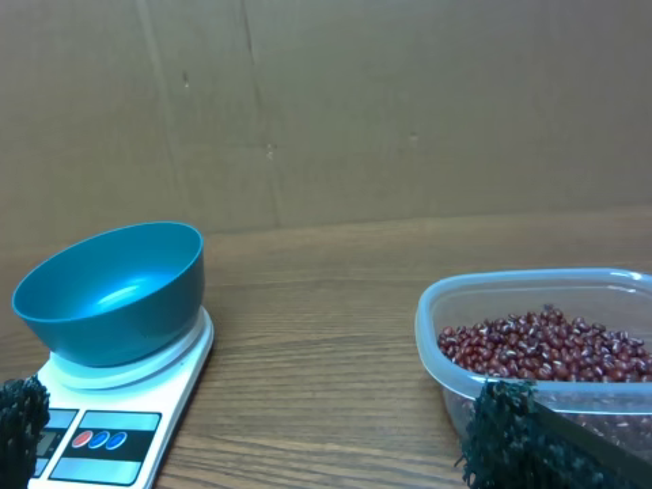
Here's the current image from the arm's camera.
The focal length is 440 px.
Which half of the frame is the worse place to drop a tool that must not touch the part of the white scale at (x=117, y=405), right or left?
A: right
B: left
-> B: left
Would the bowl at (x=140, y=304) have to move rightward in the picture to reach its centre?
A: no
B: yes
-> B: yes
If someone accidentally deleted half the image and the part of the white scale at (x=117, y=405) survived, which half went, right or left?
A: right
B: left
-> A: right
